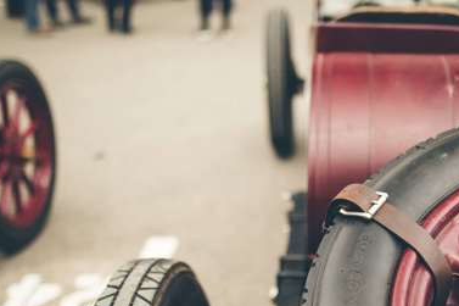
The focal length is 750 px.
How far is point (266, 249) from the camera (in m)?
3.267
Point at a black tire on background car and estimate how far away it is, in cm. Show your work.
Pixel: (4, 153)
Edge pixels: (1, 60), (9, 252)
Span in pixels = sqrt((9 - 1)^2 + (252 - 60)^2) = 192 px
True span: about 80.7 cm
Distance from the camera = focal length * true span / span in pixels = 750 * 80.7 / 192 = 315.2 cm
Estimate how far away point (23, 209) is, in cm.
330.7
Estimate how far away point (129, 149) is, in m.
4.298
